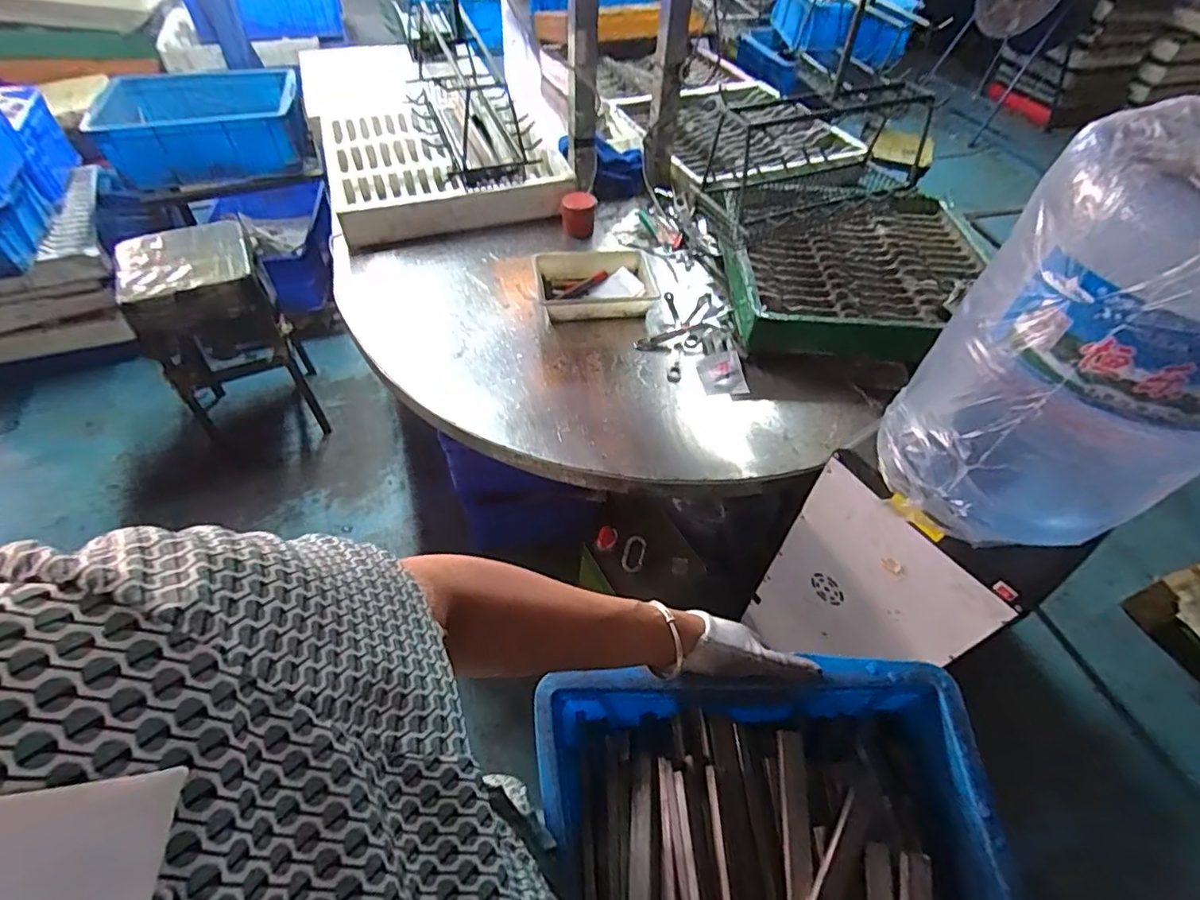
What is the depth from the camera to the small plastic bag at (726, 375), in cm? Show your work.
Edge pixels: (720, 351), (734, 396)
True span across the view ≈ 8.7 cm
Span in pixels = √((734 − 720)² + (396 − 351)²) = 47 px
Focal length ≈ 570 px
Distance = focal length × true span / span in pixels = 570 × 8.7 / 47 = 105.5 cm
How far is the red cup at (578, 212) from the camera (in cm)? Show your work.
Edge pixels: (578, 190), (578, 240)
True span across the view ≈ 11.9 cm
Span in pixels = 240 − 190 = 50 px
Distance = focal length × true span / span in pixels = 570 × 11.9 / 50 = 135.7 cm
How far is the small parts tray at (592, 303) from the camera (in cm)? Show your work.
Edge pixels: (537, 287), (654, 279)
True span across the view ≈ 24.7 cm
Span in pixels = √((654 − 537)² + (287 − 279)²) = 117 px
Distance = focal length × true span / span in pixels = 570 × 24.7 / 117 = 120.3 cm
